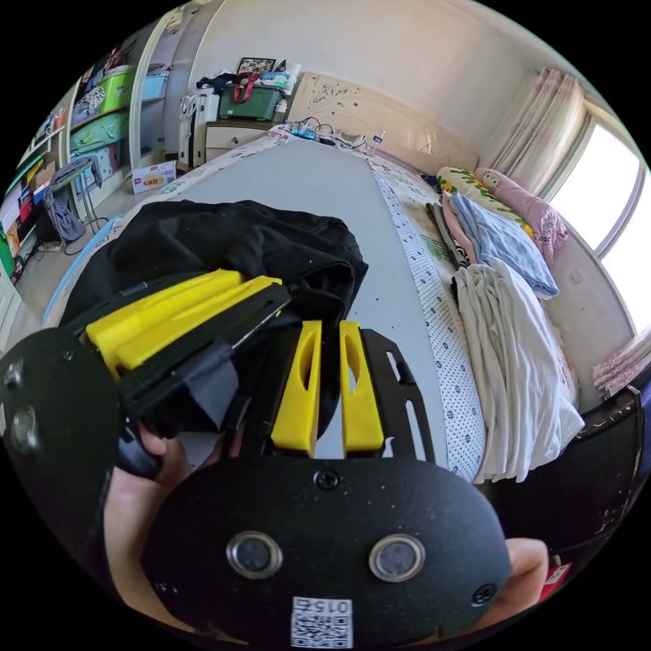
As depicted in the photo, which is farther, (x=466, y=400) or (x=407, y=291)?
(x=407, y=291)

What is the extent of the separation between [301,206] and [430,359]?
0.468 metres

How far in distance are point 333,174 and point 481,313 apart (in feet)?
2.642

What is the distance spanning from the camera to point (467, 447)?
0.239 metres

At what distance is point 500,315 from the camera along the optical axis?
361 millimetres

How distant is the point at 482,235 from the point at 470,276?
0.253 meters

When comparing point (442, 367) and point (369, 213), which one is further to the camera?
point (369, 213)

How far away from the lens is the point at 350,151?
1385 mm

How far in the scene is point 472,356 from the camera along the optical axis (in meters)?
0.371

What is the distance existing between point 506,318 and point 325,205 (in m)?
0.554

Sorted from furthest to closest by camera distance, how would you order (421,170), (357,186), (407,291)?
(421,170)
(357,186)
(407,291)

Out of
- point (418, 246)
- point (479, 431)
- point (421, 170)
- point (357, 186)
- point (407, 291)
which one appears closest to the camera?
point (479, 431)

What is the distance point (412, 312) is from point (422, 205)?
0.888 metres

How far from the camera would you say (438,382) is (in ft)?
0.966

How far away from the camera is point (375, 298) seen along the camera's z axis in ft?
1.140

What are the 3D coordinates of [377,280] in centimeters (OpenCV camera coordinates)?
(10.3, -9.0, 37.9)

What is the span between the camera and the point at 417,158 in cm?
188.8

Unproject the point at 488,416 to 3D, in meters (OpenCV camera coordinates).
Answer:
(0.322, 0.180, 0.286)

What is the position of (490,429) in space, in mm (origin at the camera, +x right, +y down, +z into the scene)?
(316, 199, 265)

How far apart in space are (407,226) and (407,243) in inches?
5.89

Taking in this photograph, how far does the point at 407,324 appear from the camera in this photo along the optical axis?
0.341m

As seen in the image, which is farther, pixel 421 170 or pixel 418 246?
pixel 421 170

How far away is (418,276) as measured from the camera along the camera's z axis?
45.4cm
